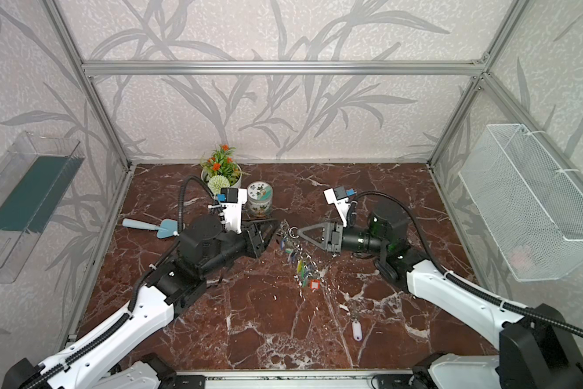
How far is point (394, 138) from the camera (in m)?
1.218
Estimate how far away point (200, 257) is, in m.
0.560
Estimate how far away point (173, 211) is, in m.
1.100
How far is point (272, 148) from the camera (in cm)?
124.9
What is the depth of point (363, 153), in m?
1.271
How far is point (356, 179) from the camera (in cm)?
119.1
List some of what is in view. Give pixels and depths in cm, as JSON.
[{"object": "lilac key tag", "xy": [357, 329], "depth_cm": 84.9}]
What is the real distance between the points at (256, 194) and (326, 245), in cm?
38.2
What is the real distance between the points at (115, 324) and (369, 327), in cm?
64.5
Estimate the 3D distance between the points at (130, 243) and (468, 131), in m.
1.175
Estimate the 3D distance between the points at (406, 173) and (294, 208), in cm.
45.8
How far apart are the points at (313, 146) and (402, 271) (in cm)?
71.5
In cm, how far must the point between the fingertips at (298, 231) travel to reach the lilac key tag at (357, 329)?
33.4
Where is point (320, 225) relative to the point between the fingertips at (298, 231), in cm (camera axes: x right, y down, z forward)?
4.6, -1.7, -2.5
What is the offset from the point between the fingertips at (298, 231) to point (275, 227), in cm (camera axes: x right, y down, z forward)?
-5.4, -1.4, -4.4
